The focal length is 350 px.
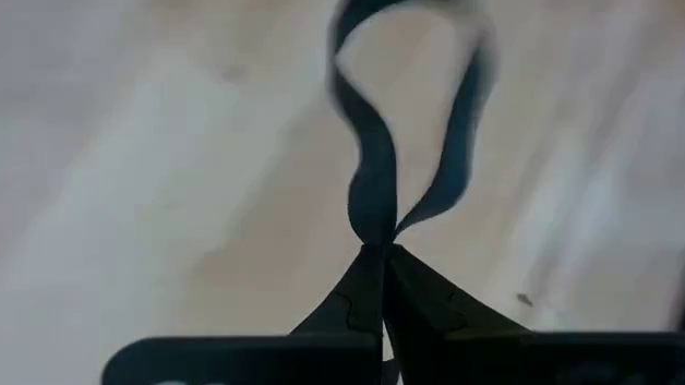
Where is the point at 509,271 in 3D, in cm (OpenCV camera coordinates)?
(14.0, 6.6, 29.2)

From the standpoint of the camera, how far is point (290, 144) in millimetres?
243

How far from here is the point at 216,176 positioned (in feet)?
0.750

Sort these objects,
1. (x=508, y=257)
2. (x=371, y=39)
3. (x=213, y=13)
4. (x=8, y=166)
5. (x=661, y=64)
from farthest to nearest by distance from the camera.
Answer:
(x=661, y=64)
(x=508, y=257)
(x=371, y=39)
(x=213, y=13)
(x=8, y=166)

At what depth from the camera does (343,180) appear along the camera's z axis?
0.830 ft

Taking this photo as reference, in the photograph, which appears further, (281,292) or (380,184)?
(380,184)

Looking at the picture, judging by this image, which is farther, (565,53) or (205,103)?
(565,53)

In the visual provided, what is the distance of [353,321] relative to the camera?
61 mm

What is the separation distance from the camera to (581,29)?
324mm

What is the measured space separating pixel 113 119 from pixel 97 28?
0.180ft

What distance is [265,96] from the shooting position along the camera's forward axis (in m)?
0.239

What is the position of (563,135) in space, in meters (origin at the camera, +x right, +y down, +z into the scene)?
(0.199, -0.051, 0.314)

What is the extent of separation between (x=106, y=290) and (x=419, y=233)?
20.9cm

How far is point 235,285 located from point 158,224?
61mm

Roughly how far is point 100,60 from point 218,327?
0.586ft

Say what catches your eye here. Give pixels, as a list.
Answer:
- black rubber band (371, 180)

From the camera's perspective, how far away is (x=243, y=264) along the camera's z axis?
0.231 metres

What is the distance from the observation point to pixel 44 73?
203mm
